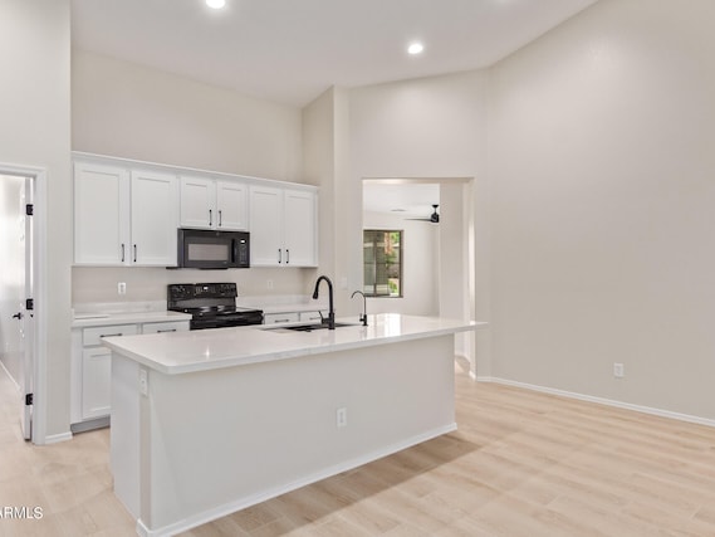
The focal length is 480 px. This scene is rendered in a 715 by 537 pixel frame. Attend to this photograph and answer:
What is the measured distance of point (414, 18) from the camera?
166 inches

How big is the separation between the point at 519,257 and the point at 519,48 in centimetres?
223

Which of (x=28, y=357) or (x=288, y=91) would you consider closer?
(x=28, y=357)

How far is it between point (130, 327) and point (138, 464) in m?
1.81

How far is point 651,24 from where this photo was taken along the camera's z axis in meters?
4.17

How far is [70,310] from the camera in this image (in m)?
3.63

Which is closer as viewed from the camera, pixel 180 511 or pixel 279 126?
pixel 180 511

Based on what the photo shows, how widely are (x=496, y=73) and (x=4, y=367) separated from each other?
7.03 meters

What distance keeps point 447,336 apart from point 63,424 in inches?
116

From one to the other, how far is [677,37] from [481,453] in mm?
3736

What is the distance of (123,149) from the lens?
4.61 metres

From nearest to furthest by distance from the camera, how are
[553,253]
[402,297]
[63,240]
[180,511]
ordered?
[180,511], [63,240], [553,253], [402,297]

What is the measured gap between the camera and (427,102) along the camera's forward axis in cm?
545

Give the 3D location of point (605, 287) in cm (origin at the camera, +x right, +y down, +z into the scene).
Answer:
(232, 18, 452)

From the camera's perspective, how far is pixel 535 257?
16.5ft

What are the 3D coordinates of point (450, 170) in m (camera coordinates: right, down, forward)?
(1.05, -1.11, 5.43)

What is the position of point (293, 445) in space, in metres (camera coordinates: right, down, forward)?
(-0.36, 1.00, 2.72)

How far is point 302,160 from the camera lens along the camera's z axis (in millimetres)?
5968

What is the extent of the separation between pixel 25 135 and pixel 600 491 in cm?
436

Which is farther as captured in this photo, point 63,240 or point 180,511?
point 63,240

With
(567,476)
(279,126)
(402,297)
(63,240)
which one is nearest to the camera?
(567,476)

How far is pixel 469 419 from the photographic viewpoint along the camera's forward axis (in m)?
4.02

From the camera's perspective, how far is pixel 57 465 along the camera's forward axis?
307 cm
